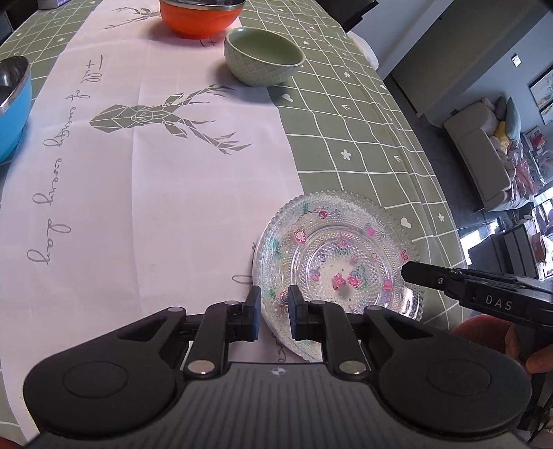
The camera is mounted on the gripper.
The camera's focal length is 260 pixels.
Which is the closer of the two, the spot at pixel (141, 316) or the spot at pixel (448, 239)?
The spot at pixel (141, 316), it seems.

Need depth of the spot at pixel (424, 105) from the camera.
It's roughly 205.6 cm from the lens.

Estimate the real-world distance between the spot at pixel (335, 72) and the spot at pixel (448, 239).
Best guess: 33.0 cm.

